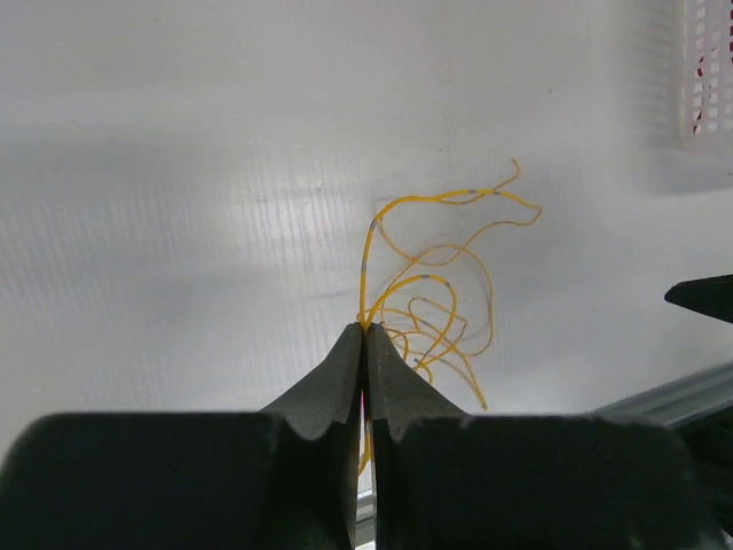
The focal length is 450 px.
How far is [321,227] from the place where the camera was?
0.909 feet

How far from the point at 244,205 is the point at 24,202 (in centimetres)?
10.7

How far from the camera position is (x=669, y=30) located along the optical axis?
0.353 meters

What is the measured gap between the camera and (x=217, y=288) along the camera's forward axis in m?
0.260

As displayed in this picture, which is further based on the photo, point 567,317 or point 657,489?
point 567,317

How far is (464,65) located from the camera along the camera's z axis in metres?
0.296

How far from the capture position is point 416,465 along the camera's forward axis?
3.2 centimetres

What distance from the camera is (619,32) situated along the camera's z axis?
0.337 meters

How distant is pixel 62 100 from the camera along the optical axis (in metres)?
0.222

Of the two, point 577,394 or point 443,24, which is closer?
point 443,24

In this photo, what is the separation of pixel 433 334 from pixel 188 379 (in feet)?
0.530

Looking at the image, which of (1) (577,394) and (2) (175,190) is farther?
(1) (577,394)

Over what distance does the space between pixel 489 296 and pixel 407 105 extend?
0.474 ft

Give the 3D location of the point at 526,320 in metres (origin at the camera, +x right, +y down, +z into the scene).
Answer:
(0.120, 0.029, 0.343)

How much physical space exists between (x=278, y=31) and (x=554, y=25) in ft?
0.650

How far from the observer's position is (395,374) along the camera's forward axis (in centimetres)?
9.9

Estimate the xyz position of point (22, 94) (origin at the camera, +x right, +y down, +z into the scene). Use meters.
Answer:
(-0.168, -0.091, 0.216)
